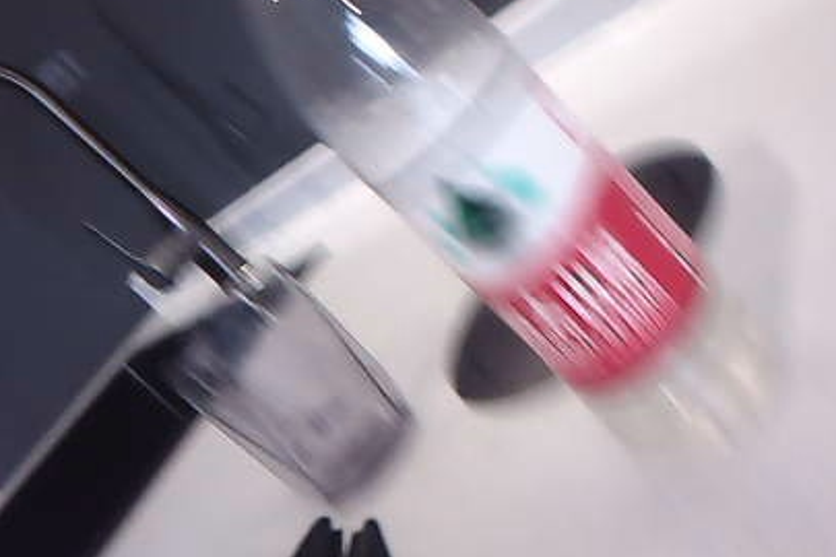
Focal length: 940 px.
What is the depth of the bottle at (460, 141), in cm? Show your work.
True span ≈ 5.6 cm
Edge pixels: (395, 207), (530, 71)
Span in the image = √((530 − 395)² + (207 − 71)²) = 192 px
Distance from the camera = focal length × true span / span in the image = 940 × 5.6 / 192 = 27.4 cm
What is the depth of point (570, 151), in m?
0.263
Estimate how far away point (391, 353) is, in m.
0.566
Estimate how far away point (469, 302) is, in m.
0.539
